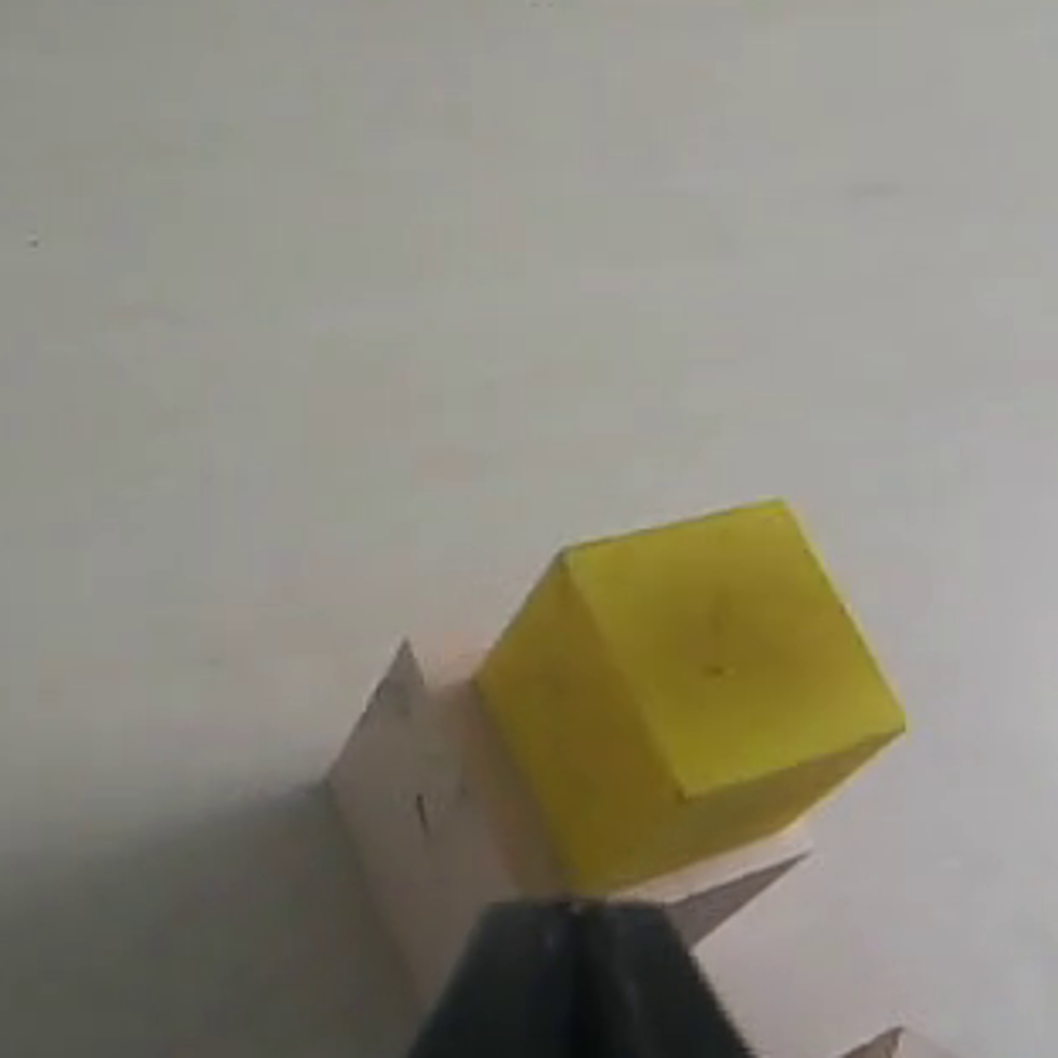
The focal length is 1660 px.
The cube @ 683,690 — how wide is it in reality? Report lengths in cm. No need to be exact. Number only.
8
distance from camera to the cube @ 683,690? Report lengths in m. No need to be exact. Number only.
0.34
